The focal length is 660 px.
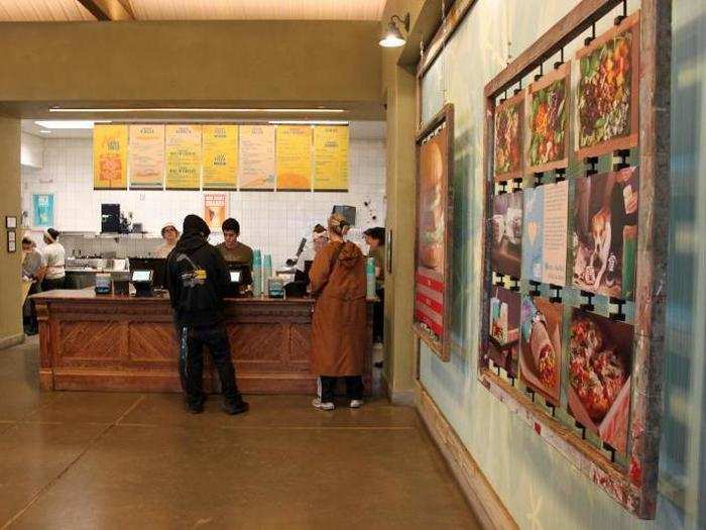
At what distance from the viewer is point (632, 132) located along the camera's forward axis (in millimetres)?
1655

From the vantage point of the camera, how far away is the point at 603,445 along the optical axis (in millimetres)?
2031

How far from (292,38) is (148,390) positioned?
12.7ft

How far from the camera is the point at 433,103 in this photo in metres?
5.12

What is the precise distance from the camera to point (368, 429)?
17.2ft

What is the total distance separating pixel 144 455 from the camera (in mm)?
4531

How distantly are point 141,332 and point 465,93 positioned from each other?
3.97 meters

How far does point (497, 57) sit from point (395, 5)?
2.69m

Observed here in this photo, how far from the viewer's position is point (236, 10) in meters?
7.11

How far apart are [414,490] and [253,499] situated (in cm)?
95

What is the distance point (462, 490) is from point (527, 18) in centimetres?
257

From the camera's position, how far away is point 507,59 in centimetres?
303

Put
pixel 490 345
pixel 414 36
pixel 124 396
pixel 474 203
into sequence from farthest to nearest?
1. pixel 124 396
2. pixel 414 36
3. pixel 474 203
4. pixel 490 345

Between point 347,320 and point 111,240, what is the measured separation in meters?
8.27

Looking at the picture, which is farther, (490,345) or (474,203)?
(474,203)

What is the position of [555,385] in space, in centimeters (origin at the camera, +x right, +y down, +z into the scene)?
(69, 41, 225)

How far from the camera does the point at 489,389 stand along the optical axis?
2891mm

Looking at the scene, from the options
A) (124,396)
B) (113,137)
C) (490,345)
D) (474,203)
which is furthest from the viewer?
(113,137)

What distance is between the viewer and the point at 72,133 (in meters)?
12.1

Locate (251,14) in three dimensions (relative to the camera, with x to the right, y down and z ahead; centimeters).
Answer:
(-109, -269, 713)

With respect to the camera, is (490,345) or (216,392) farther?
(216,392)

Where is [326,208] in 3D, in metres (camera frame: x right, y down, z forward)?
(-0.51, -1.07, 12.57)

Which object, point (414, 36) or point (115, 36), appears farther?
point (115, 36)
